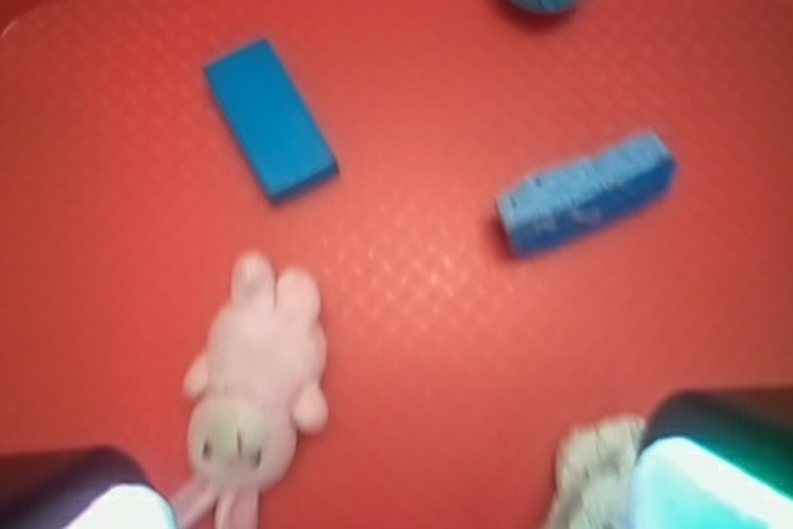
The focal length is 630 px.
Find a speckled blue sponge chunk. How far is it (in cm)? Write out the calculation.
Pixel: (587, 191)
Edges: (504, 229), (673, 157)
Span in pixels = √((673 - 504)² + (229 - 157)²) = 184 px
Real span ≈ 7.0 cm
Distance = focal length · real span / span in pixels = 630 · 7.0 / 184 = 24.0 cm
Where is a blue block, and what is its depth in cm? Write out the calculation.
Pixel: (270, 119)
Edges: (232, 51), (307, 187)
Span in pixels = √((307 - 232)² + (187 - 51)²) = 155 px
Real span ≈ 6.3 cm
Distance = focal length · real span / span in pixels = 630 · 6.3 / 155 = 25.6 cm
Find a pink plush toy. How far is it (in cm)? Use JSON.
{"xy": [258, 396], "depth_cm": 20.9}
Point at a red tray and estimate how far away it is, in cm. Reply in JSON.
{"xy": [62, 180], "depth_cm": 25.0}
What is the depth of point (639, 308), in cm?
24.8
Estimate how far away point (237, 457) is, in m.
0.21
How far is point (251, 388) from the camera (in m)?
0.21
